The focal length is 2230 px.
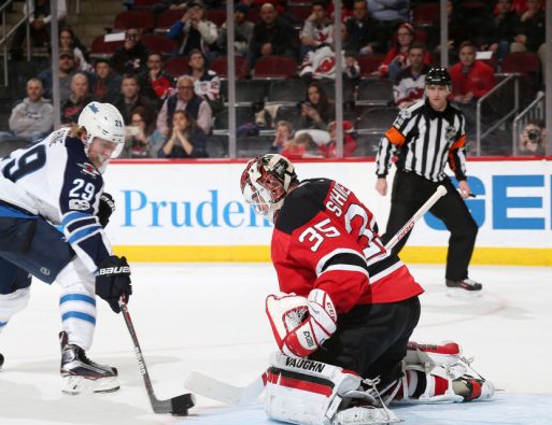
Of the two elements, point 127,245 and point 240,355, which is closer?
point 240,355

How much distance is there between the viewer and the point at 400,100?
55.3 feet

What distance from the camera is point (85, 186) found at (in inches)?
316

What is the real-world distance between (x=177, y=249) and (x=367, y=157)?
1622mm

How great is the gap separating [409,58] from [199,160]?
5.97ft

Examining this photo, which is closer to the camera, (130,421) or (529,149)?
(130,421)

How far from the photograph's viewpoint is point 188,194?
16708mm

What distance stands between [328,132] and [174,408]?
930cm

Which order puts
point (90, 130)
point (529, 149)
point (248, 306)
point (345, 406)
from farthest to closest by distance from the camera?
point (529, 149) > point (248, 306) > point (90, 130) > point (345, 406)

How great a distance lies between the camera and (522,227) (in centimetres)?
1563

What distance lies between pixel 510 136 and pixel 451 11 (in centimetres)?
119

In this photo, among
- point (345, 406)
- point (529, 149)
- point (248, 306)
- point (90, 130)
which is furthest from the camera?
point (529, 149)

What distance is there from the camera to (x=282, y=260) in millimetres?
6722

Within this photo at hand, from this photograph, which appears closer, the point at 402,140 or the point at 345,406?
the point at 345,406

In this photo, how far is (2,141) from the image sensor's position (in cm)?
1733

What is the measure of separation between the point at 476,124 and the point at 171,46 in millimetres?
3557

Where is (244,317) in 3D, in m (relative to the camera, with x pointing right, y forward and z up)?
(-0.16, 11.67, -0.55)

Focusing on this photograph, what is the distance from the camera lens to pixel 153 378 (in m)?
8.74

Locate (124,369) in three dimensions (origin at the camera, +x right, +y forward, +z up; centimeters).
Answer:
(-61, 904, -64)

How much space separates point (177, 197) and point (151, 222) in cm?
27

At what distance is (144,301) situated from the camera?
12.9m

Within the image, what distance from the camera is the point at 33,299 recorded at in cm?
1319

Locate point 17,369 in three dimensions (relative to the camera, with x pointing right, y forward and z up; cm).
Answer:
(-105, 907, -64)
